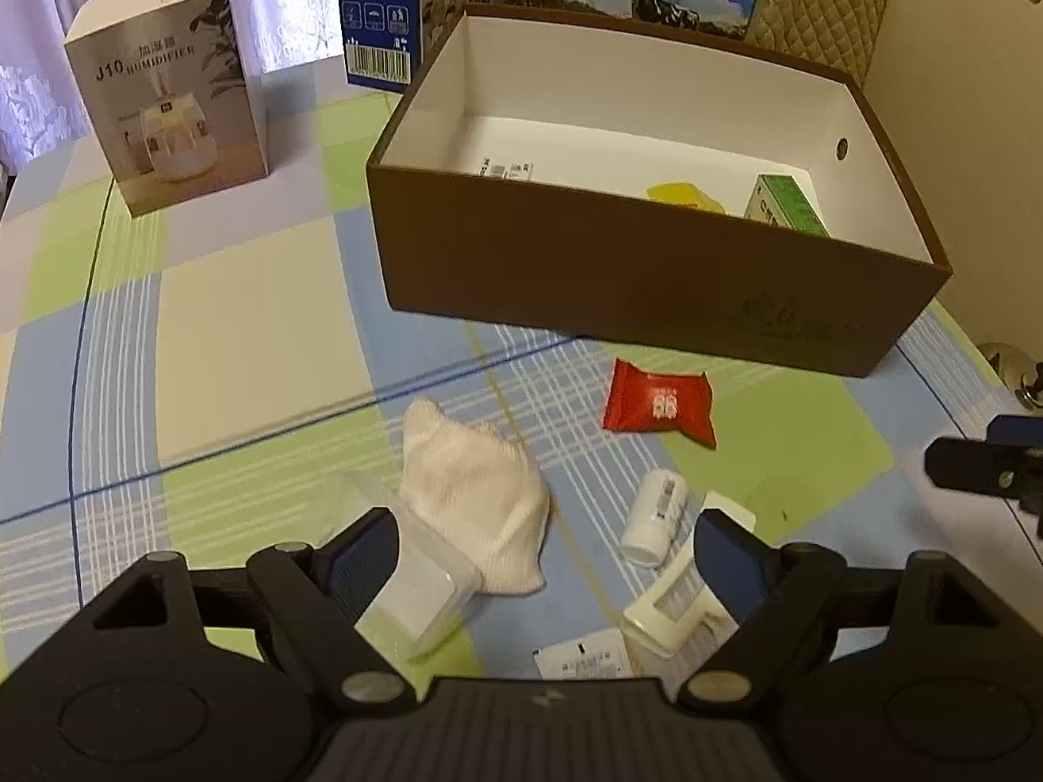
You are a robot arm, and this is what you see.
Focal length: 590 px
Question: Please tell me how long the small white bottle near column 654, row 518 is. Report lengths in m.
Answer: 0.051 m

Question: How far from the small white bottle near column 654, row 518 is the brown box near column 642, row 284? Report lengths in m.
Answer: 0.131 m

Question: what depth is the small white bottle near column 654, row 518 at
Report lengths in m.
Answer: 0.288 m

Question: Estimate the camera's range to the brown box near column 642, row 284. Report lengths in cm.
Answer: 33.2 cm

